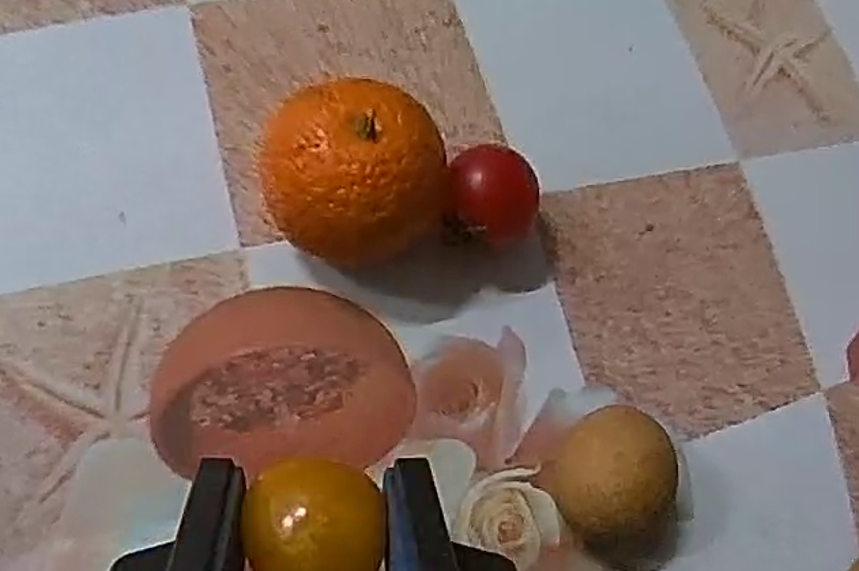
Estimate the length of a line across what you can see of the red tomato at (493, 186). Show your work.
Physical size ≈ 2.0 cm
Opposite edges: (491, 243), (495, 144)
Size in pixels = √((495 - 491)² + (243 - 144)²) = 99 px
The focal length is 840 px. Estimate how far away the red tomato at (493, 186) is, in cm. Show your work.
Distance from the camera = focal length · physical size / size in pixels = 840 · 2.0 / 99 = 17.0 cm
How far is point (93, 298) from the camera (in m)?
0.165
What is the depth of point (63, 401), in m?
0.157
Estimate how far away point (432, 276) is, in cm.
17.6
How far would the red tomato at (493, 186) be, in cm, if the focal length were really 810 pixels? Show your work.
Distance from the camera = focal length · physical size / size in pixels = 810 · 2.0 / 99 = 16.4 cm
